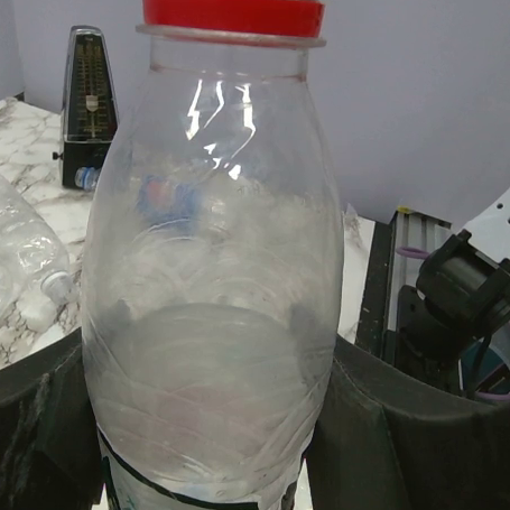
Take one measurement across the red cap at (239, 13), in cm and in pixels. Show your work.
Actual span ~ 2.9 cm
Endpoints: (144, 5), (320, 20)
Span in the image = sqrt((320 - 144)**2 + (20 - 5)**2) = 177 px
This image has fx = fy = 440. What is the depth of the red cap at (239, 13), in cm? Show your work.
Depth = focal length * actual span / span in the image = 440 * 2.9 / 177 = 7.2 cm
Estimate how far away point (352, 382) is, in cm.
8.4
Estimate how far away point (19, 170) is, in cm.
64.4
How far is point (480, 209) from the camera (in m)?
0.698
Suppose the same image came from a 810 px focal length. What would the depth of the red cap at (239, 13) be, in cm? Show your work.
Depth = focal length * actual span / span in the image = 810 * 2.9 / 177 = 13.3 cm
